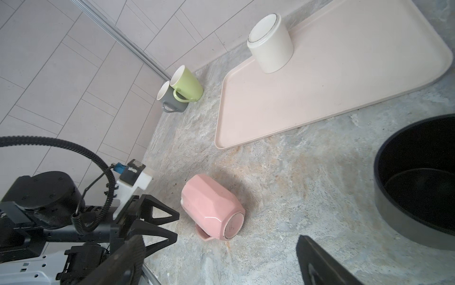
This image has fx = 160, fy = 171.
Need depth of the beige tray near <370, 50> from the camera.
26.3 centimeters
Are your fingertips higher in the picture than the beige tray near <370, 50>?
no
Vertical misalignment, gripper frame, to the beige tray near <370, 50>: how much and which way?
up: 10.8 centimeters
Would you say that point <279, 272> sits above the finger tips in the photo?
no
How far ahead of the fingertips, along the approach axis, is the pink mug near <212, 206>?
14.2 centimeters
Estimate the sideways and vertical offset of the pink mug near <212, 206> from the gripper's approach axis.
left: 1.5 centimeters, down: 11.2 centimeters
